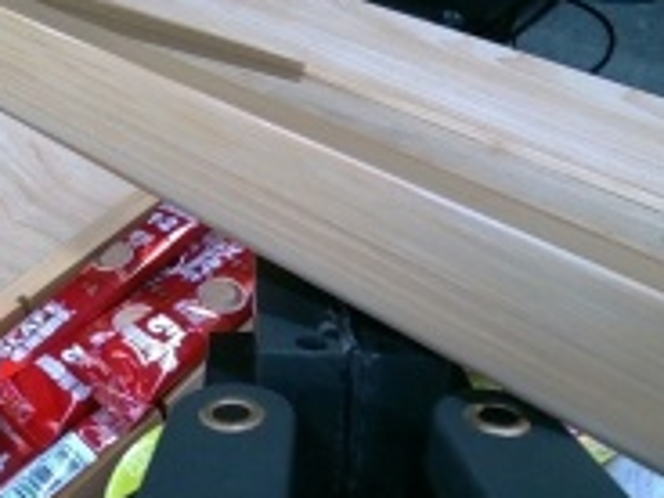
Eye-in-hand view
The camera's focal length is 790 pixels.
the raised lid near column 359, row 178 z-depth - 8.3 centimetres
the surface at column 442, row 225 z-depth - 7.9 centimetres
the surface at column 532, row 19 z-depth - 173.5 centimetres
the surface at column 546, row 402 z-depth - 7.6 centimetres
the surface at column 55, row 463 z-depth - 21.1 centimetres
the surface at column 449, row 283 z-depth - 7.9 centimetres
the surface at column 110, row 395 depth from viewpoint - 22.1 centimetres
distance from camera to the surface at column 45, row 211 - 40.1 centimetres
